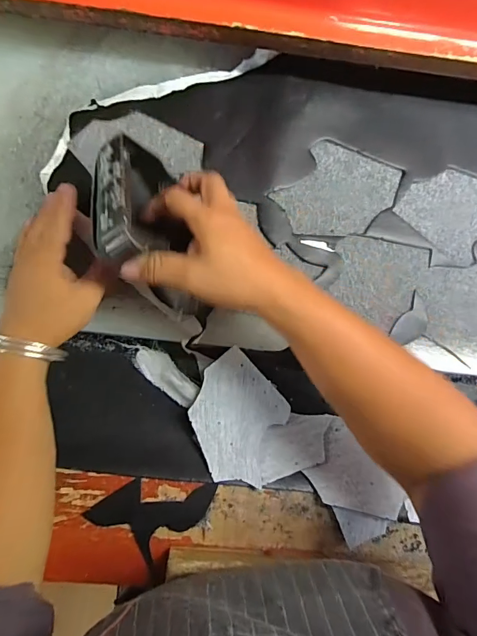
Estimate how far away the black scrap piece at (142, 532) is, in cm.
41.3
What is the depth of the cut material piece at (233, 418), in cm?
42.4
